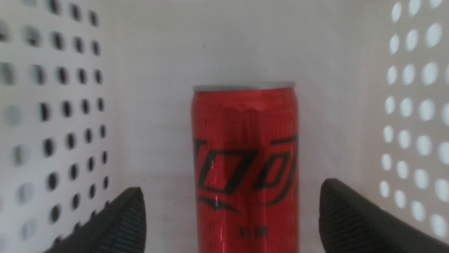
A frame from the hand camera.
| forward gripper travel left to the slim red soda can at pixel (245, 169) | 3.1 centimeters. |
